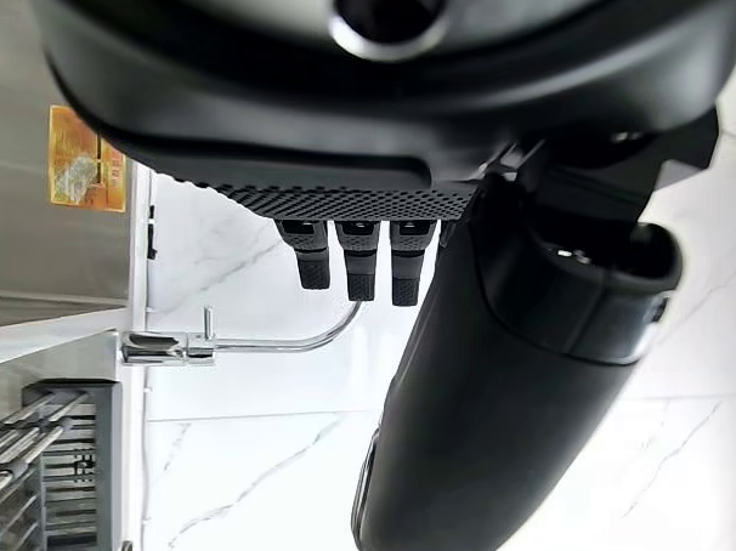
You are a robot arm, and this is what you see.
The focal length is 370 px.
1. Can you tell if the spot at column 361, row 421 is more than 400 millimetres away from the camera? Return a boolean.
true
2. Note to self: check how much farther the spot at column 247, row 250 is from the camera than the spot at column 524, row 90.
563 millimetres
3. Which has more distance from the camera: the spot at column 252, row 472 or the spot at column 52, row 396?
the spot at column 252, row 472
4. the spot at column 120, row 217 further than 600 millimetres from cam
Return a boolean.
false
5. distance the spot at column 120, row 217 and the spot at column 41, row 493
307 millimetres
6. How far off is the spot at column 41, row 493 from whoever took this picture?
388 millimetres
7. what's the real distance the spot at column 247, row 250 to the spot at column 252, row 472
366 millimetres
